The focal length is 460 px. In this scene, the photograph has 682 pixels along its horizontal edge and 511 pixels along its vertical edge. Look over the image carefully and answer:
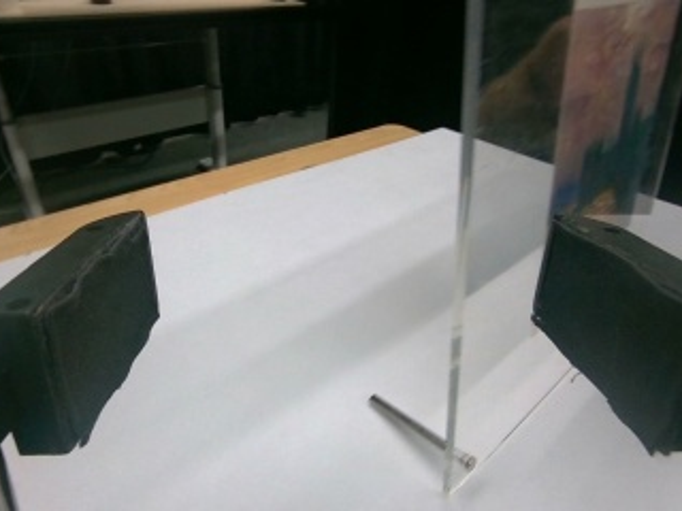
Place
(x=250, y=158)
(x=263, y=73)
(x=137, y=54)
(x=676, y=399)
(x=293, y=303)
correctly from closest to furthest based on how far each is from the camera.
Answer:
1. (x=676, y=399)
2. (x=293, y=303)
3. (x=137, y=54)
4. (x=250, y=158)
5. (x=263, y=73)

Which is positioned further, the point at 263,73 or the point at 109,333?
the point at 263,73

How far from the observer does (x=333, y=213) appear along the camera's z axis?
0.487m

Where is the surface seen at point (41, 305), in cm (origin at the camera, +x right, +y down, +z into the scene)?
(-4.1, 0.7, 6.1)

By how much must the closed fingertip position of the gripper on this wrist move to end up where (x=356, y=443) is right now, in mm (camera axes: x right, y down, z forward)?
(10, 111, 154)

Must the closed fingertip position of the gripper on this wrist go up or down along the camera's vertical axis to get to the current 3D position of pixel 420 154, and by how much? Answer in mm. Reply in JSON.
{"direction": "up", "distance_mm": 137}

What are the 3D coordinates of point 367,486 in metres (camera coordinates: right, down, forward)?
(0.014, 0.121, 0.242)

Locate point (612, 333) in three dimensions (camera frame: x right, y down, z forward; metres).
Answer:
(0.048, 0.014, 0.083)

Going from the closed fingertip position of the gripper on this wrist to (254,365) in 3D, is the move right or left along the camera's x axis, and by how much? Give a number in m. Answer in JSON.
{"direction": "left", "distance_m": 0.057}

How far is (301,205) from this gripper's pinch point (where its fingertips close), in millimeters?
398

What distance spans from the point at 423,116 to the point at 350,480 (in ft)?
4.547

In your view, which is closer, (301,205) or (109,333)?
(109,333)

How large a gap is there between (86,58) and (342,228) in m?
1.881

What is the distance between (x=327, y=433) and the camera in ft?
0.873

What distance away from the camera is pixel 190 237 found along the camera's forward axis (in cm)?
42.9

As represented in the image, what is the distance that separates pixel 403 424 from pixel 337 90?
4.939 ft

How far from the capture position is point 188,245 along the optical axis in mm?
417

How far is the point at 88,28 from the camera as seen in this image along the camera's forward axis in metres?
0.970

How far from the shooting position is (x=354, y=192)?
0.534m

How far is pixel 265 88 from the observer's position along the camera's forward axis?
2.598m

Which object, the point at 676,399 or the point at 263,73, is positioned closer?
the point at 676,399

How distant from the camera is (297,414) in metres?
0.275

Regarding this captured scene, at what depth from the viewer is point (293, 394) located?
0.287 m

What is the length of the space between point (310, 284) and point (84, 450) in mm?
198

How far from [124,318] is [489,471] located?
0.236m

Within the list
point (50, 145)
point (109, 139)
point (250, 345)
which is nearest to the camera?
point (250, 345)

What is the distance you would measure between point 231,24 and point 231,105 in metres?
1.322
